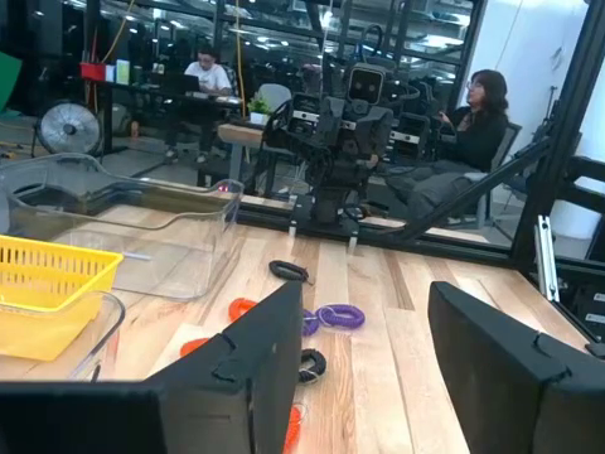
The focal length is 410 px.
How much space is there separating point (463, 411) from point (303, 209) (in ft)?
2.272

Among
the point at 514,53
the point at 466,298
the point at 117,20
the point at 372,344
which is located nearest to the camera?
the point at 466,298

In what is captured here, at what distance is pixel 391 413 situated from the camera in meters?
0.350

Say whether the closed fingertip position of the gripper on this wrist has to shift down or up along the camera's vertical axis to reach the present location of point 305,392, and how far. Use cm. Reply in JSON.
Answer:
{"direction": "down", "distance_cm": 12.8}

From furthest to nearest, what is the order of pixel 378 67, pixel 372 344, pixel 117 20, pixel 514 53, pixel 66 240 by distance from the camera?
pixel 117 20 → pixel 514 53 → pixel 378 67 → pixel 66 240 → pixel 372 344

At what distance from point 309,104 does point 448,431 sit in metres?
0.430

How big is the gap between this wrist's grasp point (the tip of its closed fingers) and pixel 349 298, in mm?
445

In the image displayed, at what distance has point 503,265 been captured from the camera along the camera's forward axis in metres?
0.738

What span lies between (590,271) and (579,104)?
312 mm

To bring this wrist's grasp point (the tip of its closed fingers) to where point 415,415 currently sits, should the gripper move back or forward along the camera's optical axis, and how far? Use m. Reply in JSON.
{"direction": "forward", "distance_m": 0.242}

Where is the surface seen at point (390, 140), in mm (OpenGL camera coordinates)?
(123, 120, -564)

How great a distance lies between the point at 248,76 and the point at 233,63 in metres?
0.201

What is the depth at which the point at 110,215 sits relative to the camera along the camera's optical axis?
701mm

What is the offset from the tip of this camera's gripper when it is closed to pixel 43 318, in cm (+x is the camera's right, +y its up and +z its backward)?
(-22.1, -5.2, -22.5)

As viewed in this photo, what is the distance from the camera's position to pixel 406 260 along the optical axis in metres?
0.705

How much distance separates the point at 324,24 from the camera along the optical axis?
3.786m

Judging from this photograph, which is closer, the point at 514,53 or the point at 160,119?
the point at 514,53

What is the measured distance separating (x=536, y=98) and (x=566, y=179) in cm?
346.6

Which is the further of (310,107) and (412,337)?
(310,107)

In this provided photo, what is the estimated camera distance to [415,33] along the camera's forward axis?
12.095ft

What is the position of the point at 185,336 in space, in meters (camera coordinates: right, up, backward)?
(-0.116, -0.109, -0.416)

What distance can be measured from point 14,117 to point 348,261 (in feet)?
16.362

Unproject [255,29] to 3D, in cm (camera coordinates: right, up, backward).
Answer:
(-44.2, 187.1, -391.7)

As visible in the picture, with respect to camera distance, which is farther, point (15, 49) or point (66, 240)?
point (15, 49)

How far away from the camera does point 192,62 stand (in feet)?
13.174

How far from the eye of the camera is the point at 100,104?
4.262 m

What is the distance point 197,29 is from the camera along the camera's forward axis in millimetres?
4027
